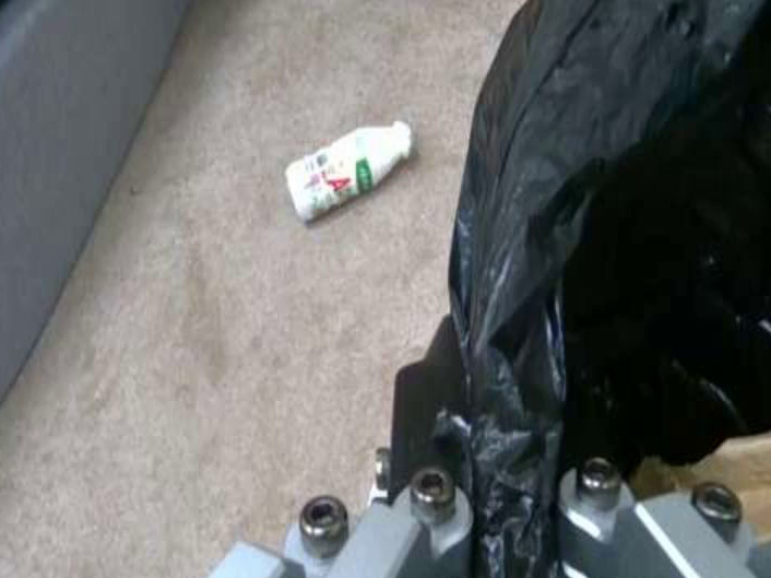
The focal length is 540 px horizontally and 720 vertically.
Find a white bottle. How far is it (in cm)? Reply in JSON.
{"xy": [348, 167], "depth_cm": 59.1}
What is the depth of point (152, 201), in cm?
68.1
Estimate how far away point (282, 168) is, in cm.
67.3
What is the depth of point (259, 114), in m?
0.728
